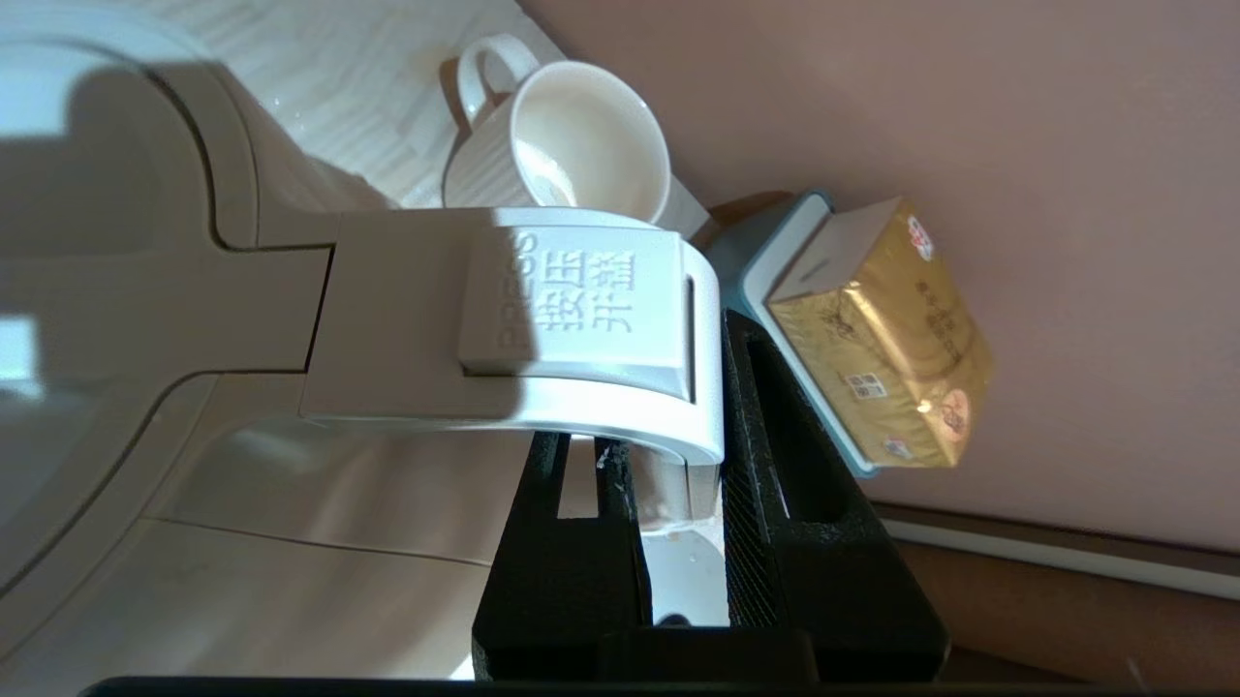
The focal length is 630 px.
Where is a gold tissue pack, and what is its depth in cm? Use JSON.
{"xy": [882, 333], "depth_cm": 32.8}
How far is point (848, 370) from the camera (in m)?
0.352
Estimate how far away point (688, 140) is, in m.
0.429
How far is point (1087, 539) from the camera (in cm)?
62.5
